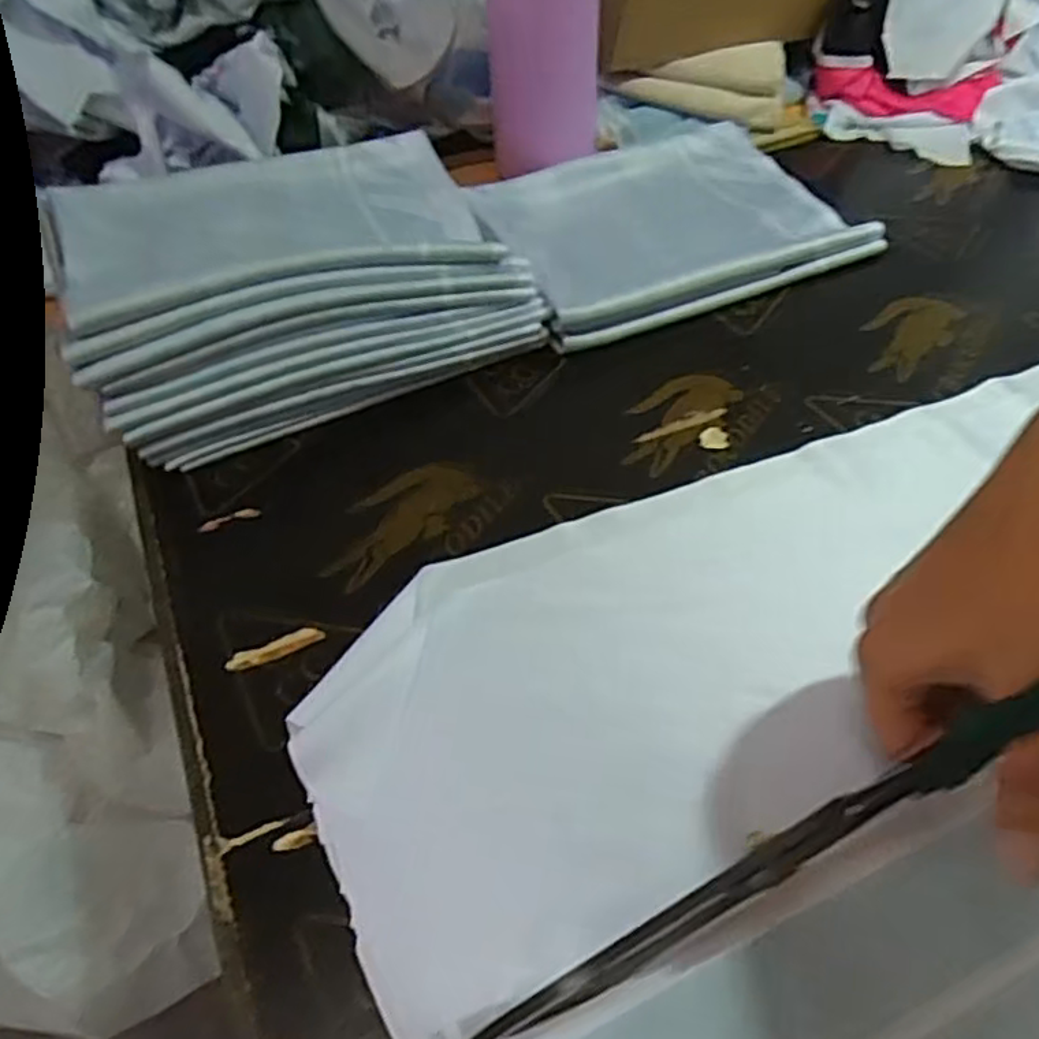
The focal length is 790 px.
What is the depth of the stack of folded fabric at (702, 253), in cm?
65.9
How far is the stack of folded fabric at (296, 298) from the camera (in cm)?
56.8
